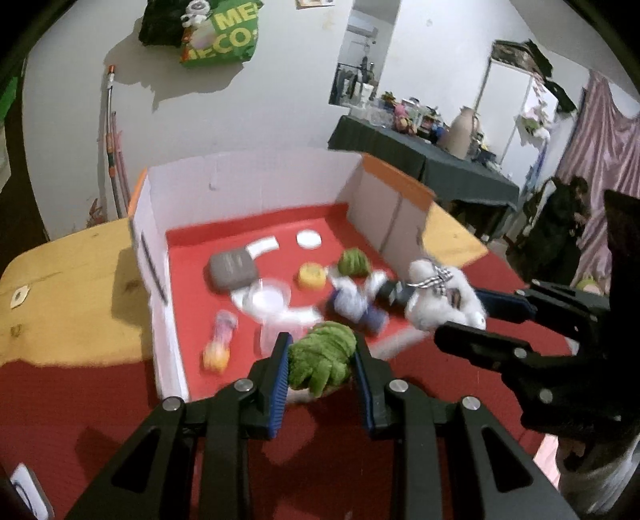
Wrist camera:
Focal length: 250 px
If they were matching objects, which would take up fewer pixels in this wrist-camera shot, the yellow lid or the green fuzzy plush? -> The yellow lid
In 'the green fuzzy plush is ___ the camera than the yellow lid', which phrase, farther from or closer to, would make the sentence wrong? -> Farther from
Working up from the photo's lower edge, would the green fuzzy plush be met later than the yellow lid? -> No
